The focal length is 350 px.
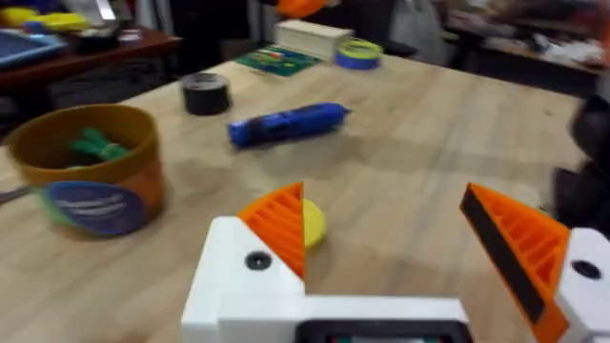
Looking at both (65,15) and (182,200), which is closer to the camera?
(182,200)

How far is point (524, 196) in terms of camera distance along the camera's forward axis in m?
0.475

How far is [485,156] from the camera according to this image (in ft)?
1.817

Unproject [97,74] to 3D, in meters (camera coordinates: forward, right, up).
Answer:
(3.047, -1.797, 0.880)

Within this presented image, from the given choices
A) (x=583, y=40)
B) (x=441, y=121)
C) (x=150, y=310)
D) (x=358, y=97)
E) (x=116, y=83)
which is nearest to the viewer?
(x=150, y=310)

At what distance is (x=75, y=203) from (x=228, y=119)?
0.319m

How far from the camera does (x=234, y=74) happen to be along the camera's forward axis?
2.583ft

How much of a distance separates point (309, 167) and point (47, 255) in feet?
1.060

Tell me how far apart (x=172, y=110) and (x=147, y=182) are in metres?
0.300

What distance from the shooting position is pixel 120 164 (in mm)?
326

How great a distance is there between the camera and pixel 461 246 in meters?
0.394

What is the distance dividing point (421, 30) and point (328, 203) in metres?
1.398

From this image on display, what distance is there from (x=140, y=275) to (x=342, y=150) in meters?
0.334

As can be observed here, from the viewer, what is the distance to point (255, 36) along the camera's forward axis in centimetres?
245.5

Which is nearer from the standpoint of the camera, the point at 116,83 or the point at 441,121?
the point at 441,121

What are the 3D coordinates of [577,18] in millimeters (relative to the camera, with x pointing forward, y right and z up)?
(1587, 1255, 715)

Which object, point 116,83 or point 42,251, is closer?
point 42,251

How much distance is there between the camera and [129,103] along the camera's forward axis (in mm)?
643

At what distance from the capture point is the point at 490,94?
77.3 cm

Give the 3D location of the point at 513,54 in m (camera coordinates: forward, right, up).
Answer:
(1.646, 1.000, 0.570)

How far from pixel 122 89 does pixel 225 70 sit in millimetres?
2453

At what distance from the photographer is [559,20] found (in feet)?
5.288

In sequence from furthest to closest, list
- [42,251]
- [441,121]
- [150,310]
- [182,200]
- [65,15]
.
[65,15] → [441,121] → [182,200] → [42,251] → [150,310]
